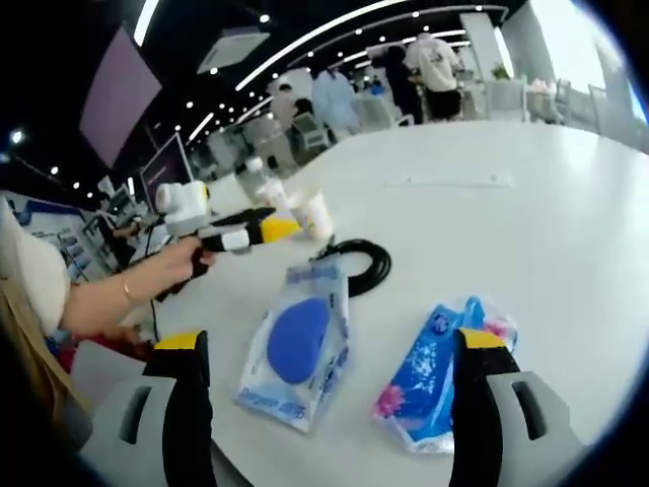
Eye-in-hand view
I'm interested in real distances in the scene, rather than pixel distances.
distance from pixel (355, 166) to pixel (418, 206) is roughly 33.8 cm
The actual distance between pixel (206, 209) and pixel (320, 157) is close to 76.1 cm.
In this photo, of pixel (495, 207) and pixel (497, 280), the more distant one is pixel (495, 207).
